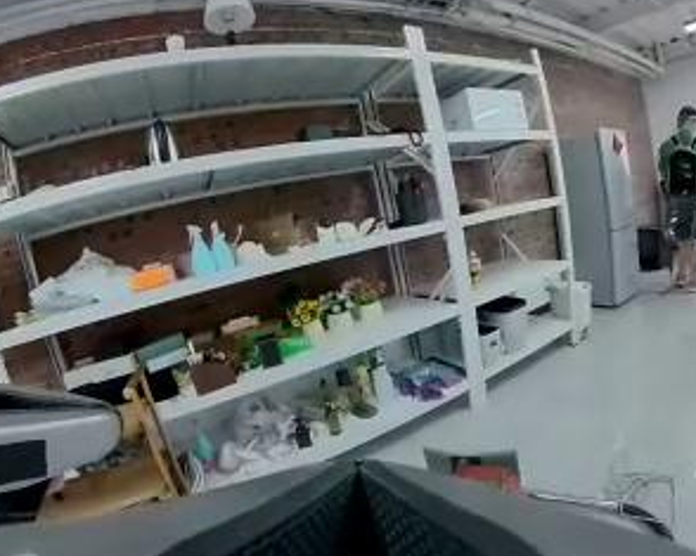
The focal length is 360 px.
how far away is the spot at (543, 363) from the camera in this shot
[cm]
201.4 cm
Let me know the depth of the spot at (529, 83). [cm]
273.0 cm
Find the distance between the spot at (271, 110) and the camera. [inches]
73.6 in
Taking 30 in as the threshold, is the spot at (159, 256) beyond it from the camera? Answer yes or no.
yes
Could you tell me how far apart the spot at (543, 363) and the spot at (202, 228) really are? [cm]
212.6 cm
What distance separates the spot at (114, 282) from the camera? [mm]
1312 mm
